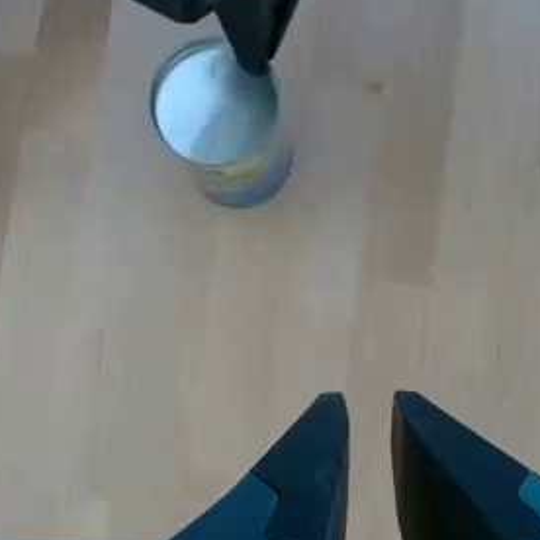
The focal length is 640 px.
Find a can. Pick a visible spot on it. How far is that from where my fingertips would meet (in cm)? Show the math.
Where the fingertips would meet: at (363, 422), depth ≈ 11.0 cm
Can: at (222, 120), depth ≈ 31.8 cm
Forward = object depth − fingertip depth = 31.8 − 11.0 = 20.8 cm
Right of the fingertips ≈ -5.2 cm
Down from the fingertips ≈ -11.5 cm
Straight-line distance = √(forward² + right² + down²) = √(20.8² + (-5.2)² + (-11.5)²) = 24.3 cm
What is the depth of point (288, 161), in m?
0.393
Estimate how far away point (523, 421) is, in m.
0.403
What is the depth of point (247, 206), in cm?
41.0
